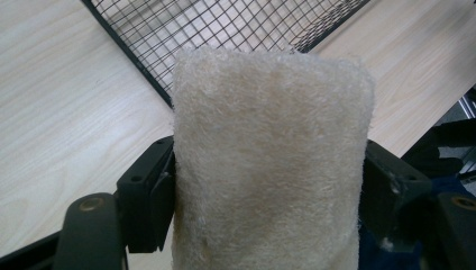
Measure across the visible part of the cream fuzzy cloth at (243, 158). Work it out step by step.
Real span: about 5.6 cm
Edge pixels: (176, 158), (363, 158)
Span in pixels = 363 - 176 = 187 px
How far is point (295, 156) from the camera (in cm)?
6.6
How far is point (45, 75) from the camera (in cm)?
22.5
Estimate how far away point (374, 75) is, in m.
0.32
